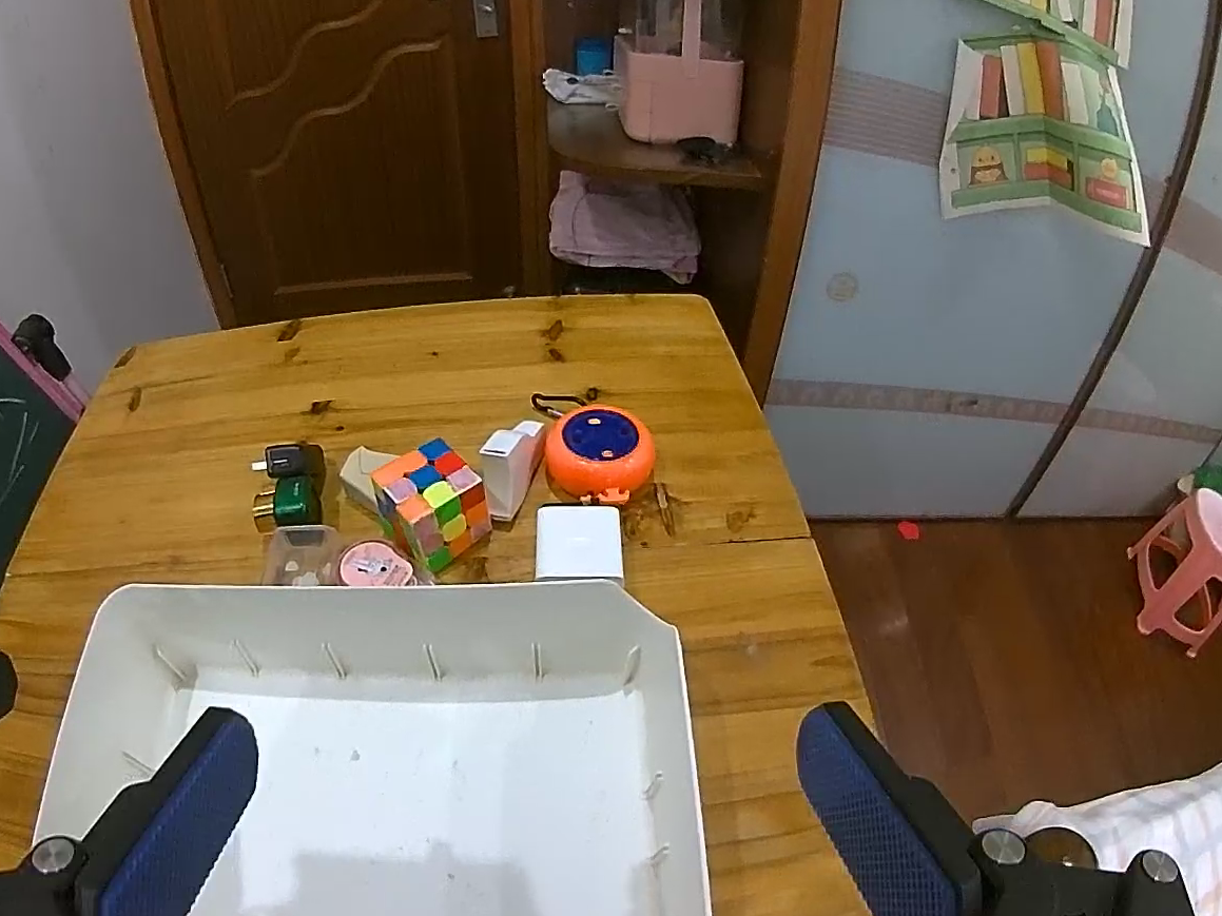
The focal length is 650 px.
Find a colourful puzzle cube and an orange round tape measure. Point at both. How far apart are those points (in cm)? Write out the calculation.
Colourful puzzle cube: at (434, 513), depth ≈ 39.5 cm
Orange round tape measure: at (599, 451), depth ≈ 44.4 cm
Gap across the image ≈ 11.4 cm
Depth gap = 44.4 - 39.5 = 4.9 cm
Distance = √(gap across the image² + depth gap²) = √(11.4² + 4.9²) = 12.4 cm
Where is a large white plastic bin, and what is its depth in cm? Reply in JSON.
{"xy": [452, 909], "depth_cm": 29.1}
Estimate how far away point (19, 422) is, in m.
0.621
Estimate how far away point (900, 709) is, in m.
1.019
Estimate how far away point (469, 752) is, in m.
0.347
